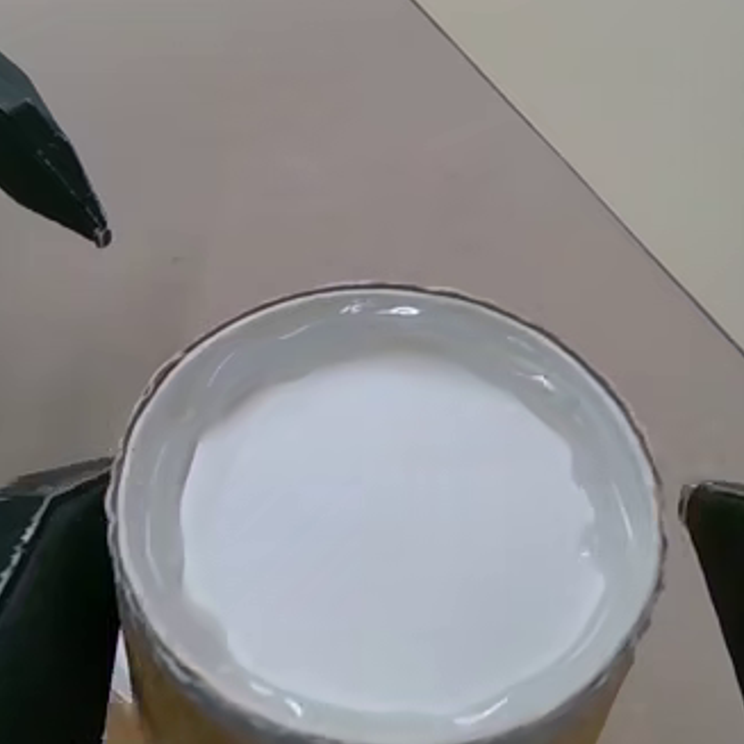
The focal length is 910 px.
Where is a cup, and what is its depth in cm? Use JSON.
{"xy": [390, 538], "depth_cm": 8.5}
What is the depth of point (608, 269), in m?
0.36
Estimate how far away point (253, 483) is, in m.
0.09
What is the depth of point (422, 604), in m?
0.08
